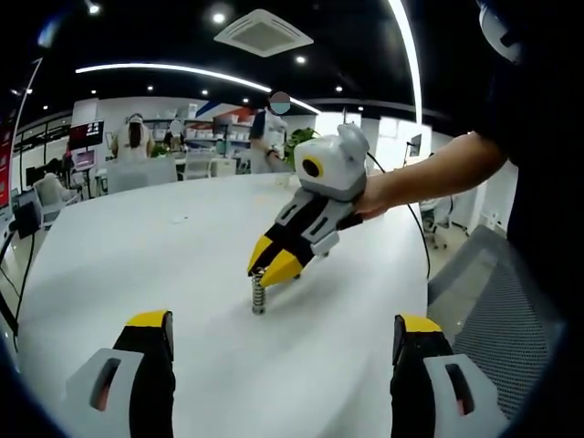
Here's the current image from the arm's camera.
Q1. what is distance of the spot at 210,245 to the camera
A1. 36.5 cm

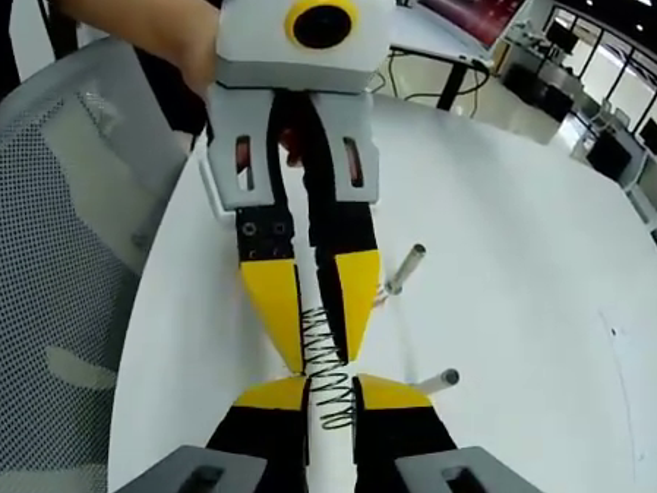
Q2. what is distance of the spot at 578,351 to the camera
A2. 26.7 cm

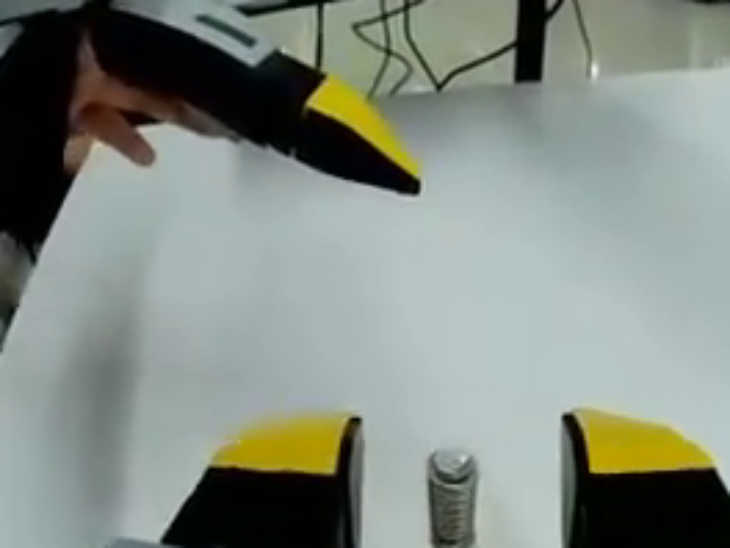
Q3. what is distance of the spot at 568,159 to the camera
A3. 42.1 cm

